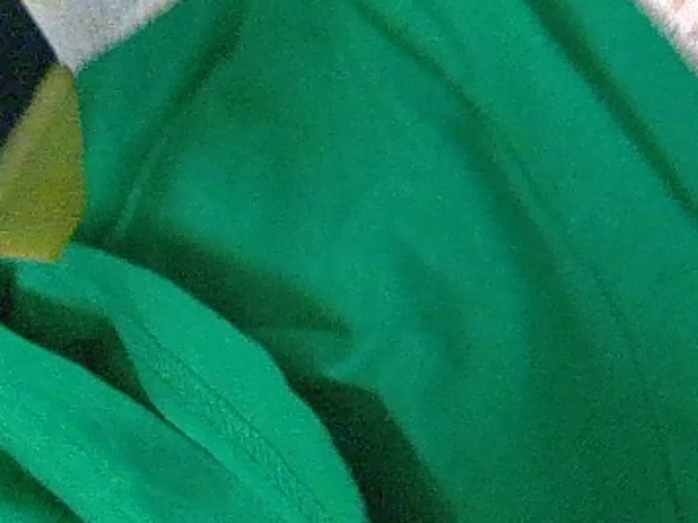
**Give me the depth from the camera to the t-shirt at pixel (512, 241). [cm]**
17.6 cm

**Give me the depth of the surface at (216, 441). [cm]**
17.0 cm

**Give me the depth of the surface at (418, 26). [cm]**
20.1 cm

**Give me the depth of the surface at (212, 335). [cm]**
17.5 cm

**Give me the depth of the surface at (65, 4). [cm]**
26.0 cm

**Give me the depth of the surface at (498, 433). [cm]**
15.5 cm

